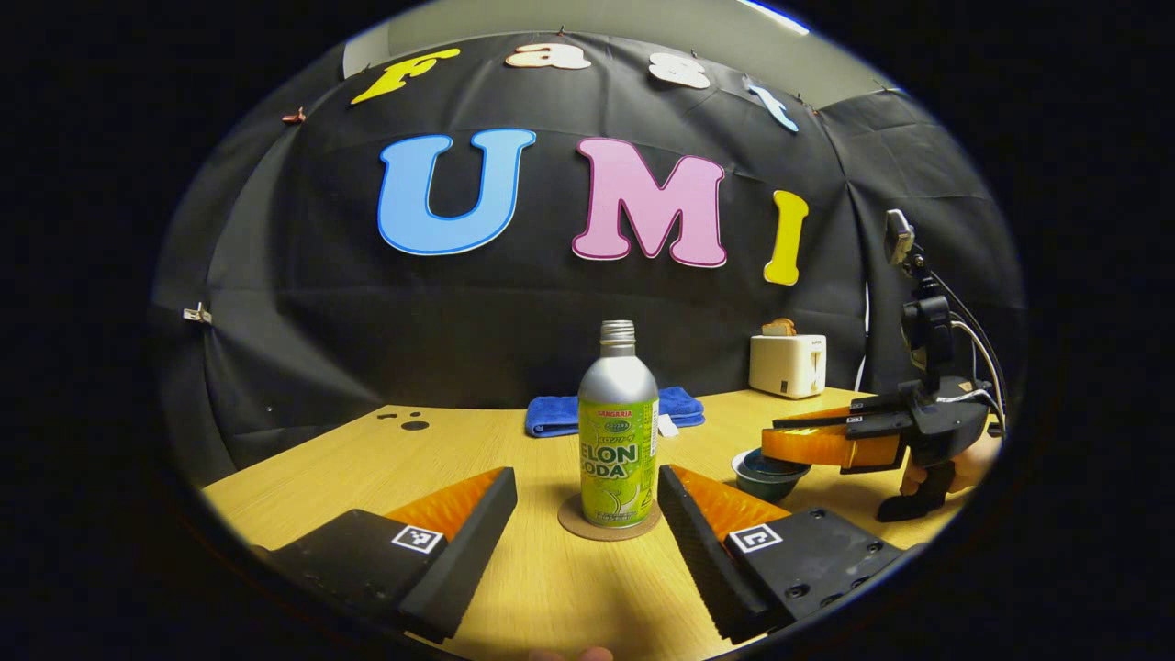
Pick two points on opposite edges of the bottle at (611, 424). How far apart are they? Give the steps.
Actual span ≈ 5.8 cm
Edge pixels: (578, 424), (656, 424)
Span in pixels = 656 - 578 = 78 px
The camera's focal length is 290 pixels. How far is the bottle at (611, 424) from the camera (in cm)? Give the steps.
Distance = focal length · actual span / span in pixels = 290 · 5.8 / 78 = 21.6 cm
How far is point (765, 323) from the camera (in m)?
0.683
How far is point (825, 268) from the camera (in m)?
0.693
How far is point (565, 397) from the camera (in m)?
0.583
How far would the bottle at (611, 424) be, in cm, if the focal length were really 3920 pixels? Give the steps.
Distance = focal length · actual span / span in pixels = 3920 · 5.8 / 78 = 291.5 cm
